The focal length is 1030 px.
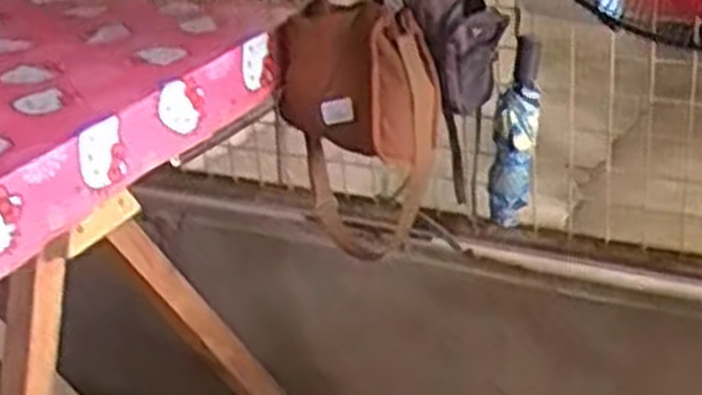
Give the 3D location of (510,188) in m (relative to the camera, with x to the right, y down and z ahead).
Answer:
(0.224, -0.012, 1.438)

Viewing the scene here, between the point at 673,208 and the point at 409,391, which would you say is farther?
the point at 409,391

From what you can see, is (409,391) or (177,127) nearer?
(177,127)

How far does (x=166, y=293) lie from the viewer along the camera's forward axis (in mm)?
1441

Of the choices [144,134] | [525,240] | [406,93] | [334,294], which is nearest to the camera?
[144,134]

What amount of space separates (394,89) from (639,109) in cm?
33.5

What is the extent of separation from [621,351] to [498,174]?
33.5 centimetres

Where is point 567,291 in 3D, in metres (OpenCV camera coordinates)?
(0.321, 0.139, 1.509)

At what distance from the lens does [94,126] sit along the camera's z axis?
1164mm

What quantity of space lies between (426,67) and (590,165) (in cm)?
28.1

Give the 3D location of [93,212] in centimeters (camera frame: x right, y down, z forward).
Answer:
(-29.0, 1.7, 119.6)

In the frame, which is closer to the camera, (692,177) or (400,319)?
(692,177)

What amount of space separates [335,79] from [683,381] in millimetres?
678

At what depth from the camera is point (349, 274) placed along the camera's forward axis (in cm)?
167.0

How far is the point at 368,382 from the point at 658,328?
52.9cm

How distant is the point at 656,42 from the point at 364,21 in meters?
0.40

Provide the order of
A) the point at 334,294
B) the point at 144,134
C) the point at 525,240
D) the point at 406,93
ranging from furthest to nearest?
the point at 334,294, the point at 525,240, the point at 406,93, the point at 144,134

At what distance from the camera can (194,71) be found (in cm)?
134.8

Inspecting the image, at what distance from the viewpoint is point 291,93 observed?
1.54 metres

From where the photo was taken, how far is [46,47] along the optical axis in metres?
1.51

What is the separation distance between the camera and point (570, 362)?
5.143 feet

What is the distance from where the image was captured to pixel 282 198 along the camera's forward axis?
176.3cm

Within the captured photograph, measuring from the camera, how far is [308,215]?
176.5 cm
